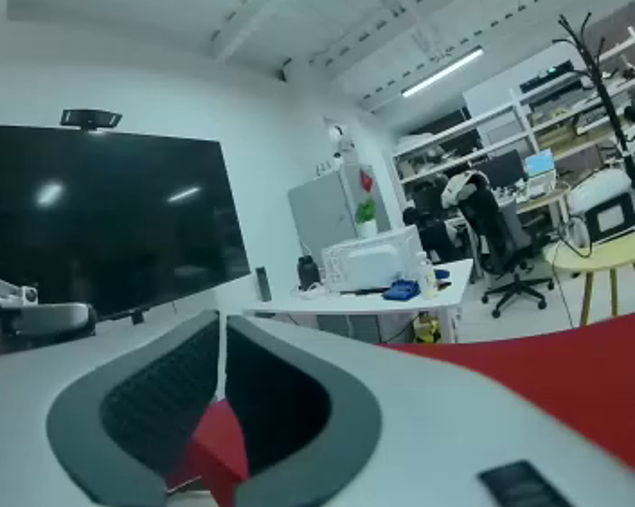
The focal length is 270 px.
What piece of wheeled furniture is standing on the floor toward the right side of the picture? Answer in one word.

Chair

What depth does the camera see the large dark screen near <80, 220> at in cm?

Estimated at 68 cm.

Looking at this photo, is the point at <434, 191> or the point at <443, 322> farther from where the picture was taken?

The point at <434, 191> is deeper.

I'm checking: the point at <240, 78> further than 500 cm from the camera? (Y/N)

N

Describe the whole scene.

This is a tilted view of a white-walled workspace, with gripper jaws at the bottom of the picture. A big dark display is on the left, and a white table with assorted items stands near a grey cabinet in the middle. On the right are a desk area, cluttered shelves and a round yellowish table.

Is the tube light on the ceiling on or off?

It is on

